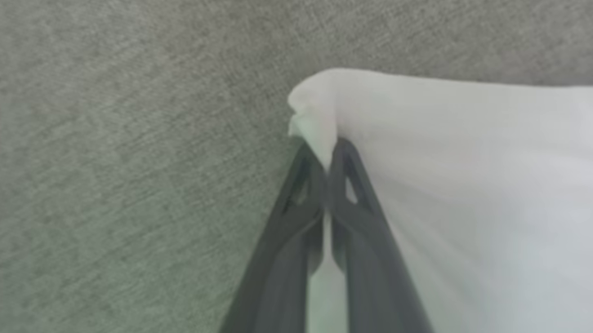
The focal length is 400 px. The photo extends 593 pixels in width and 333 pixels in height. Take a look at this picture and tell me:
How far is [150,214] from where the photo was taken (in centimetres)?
9.0

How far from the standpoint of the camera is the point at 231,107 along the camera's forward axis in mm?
83

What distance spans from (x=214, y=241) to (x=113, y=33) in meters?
0.05

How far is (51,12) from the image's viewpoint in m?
0.08

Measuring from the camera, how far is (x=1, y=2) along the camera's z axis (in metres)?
0.08

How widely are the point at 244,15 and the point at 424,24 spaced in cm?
3.7

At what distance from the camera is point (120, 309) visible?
0.312 ft

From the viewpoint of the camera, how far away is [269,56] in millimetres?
81

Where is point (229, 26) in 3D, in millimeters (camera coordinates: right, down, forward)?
(-13, -28, 80)

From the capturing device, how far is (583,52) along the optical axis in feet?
0.24

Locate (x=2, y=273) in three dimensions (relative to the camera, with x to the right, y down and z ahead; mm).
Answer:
(-64, 23, 96)

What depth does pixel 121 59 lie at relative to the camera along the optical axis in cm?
8.4

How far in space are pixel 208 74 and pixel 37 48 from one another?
0.04 m

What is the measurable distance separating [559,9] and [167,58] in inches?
3.21

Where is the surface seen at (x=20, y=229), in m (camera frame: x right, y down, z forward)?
(-0.059, 0.013, 0.093)

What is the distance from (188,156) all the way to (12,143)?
0.04 meters

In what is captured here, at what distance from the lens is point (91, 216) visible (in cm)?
9.1
